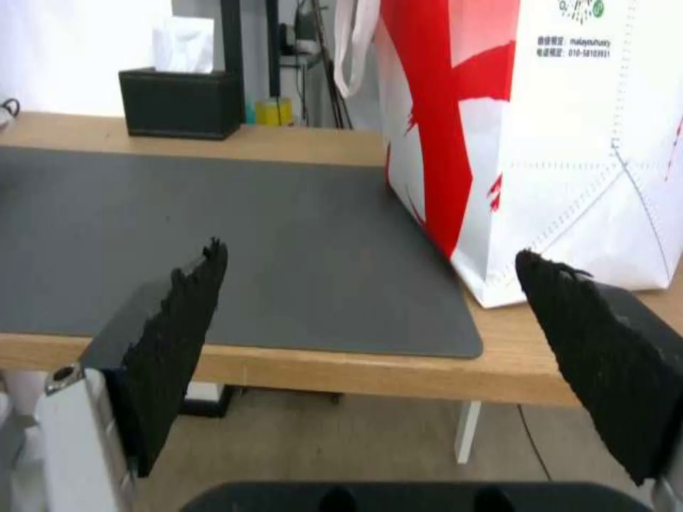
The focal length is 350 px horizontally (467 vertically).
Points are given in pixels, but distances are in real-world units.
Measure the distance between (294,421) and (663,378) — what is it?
1293 mm

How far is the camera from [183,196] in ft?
1.551

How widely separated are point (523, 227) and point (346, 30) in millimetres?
238

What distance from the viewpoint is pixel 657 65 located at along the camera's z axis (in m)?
0.263

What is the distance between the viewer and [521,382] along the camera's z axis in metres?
0.257

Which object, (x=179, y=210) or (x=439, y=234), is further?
(x=179, y=210)

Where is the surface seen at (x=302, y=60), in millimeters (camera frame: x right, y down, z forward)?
(-237, -817, 1921)

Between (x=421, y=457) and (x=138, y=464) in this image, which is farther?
(x=421, y=457)

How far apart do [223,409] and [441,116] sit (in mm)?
1227

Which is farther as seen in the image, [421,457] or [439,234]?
[421,457]

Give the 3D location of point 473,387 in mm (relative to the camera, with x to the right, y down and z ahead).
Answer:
(97, 75, 261)

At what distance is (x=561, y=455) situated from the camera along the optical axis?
1.208 meters

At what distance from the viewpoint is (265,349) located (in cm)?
26.0

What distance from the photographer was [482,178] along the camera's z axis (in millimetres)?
280

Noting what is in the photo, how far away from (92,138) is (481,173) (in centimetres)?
75.3

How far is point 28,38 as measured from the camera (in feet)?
2.702

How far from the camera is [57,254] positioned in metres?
0.346
